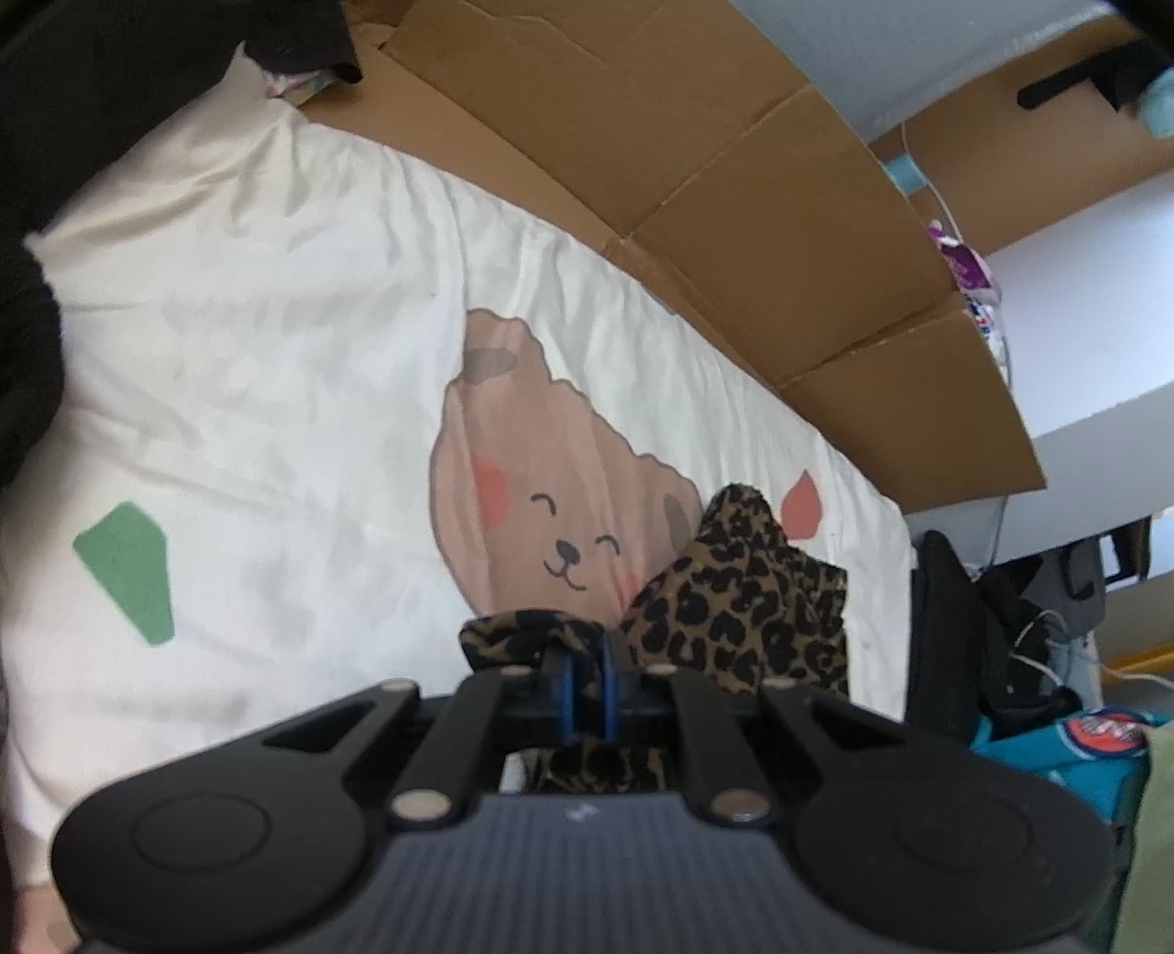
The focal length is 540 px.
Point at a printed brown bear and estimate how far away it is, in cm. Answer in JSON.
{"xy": [548, 511], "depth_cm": 26.4}
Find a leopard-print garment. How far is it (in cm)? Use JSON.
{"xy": [743, 607], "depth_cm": 27.9}
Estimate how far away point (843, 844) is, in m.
0.049
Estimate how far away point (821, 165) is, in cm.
31.6
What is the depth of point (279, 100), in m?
0.205
